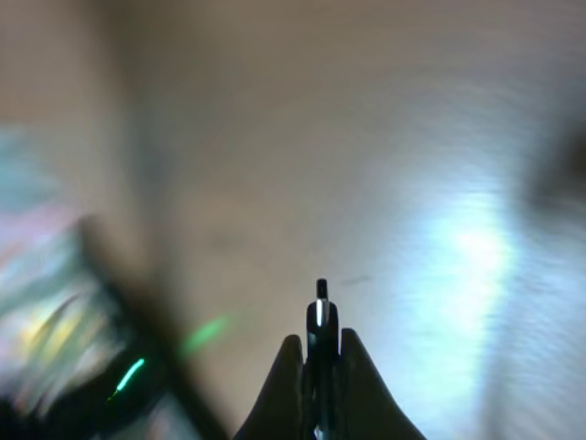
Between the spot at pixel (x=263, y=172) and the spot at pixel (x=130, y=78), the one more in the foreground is the spot at pixel (x=263, y=172).
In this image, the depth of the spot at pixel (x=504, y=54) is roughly 10.1 cm.
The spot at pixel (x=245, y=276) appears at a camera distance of 23.1 cm.
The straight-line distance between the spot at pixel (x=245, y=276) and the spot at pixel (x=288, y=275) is 4.0 cm.
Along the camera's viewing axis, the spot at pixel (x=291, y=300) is 20.5 cm out.
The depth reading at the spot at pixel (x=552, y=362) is 11.7 cm.
